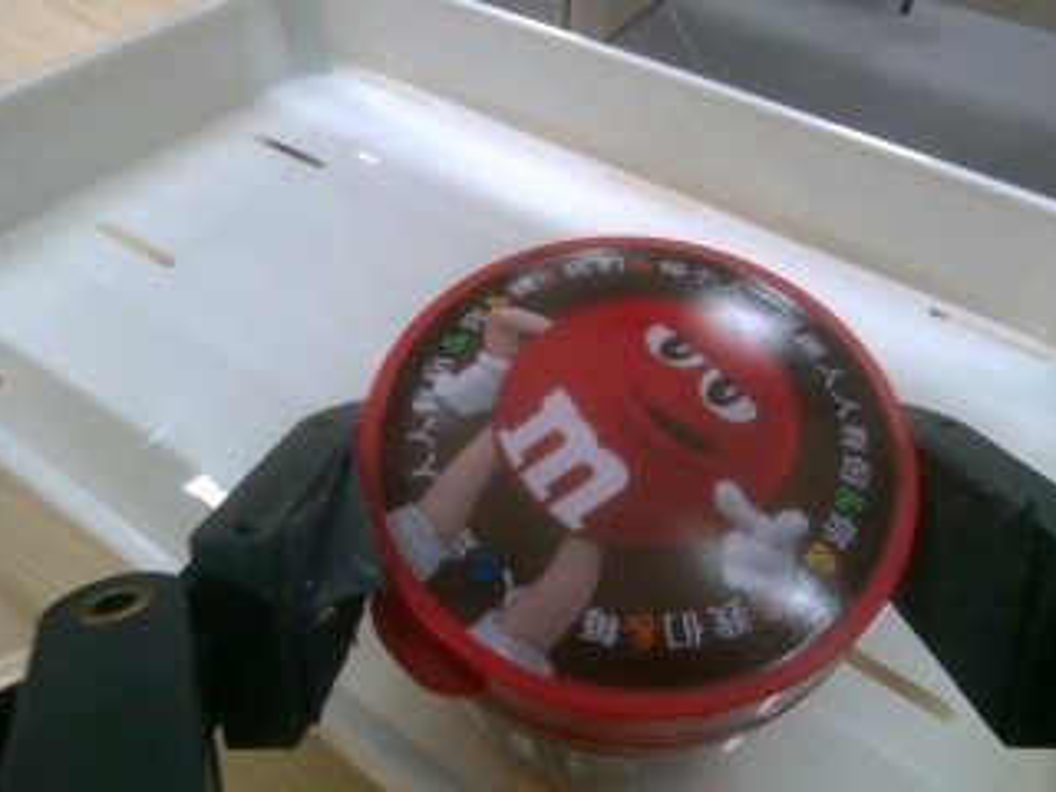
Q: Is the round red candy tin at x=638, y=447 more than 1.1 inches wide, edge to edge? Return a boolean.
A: true
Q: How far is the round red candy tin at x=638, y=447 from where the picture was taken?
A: approximately 3.2 inches
